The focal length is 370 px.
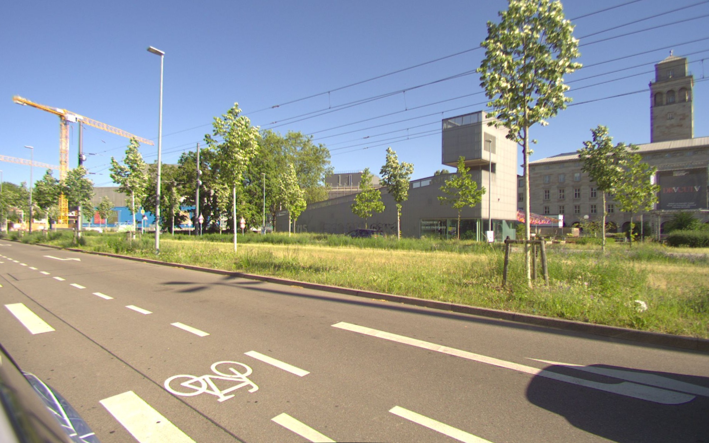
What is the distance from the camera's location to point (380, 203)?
47.1 m

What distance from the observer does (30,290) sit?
28.8ft

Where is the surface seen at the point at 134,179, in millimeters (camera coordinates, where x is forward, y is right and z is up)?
(20014, -11662, 2123)

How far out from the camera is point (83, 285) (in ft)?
30.9

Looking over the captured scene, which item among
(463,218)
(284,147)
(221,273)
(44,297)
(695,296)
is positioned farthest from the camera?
(284,147)

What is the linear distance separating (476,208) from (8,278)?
118ft

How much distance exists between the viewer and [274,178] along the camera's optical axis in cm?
6485

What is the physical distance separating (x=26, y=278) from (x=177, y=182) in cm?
6272

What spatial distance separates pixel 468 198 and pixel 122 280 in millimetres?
34486

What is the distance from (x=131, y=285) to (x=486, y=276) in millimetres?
8884

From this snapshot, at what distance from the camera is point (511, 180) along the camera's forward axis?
4333 centimetres

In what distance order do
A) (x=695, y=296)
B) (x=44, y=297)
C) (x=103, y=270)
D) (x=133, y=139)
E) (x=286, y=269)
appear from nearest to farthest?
(x=695, y=296)
(x=44, y=297)
(x=286, y=269)
(x=103, y=270)
(x=133, y=139)

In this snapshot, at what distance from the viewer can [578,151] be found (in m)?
15.7

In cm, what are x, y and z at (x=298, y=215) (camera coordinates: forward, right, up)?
(4886, -673, 60)

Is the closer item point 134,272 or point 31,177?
point 134,272

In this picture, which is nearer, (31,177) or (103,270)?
(103,270)

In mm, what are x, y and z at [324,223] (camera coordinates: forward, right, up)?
(54741, -3672, -500)

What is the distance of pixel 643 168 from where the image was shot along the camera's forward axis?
25481 millimetres

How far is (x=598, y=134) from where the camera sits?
1563 cm

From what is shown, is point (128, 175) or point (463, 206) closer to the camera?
point (128, 175)

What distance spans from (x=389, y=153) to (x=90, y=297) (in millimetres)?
16975

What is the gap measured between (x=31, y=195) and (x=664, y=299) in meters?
46.0

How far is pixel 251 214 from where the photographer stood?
5784 centimetres
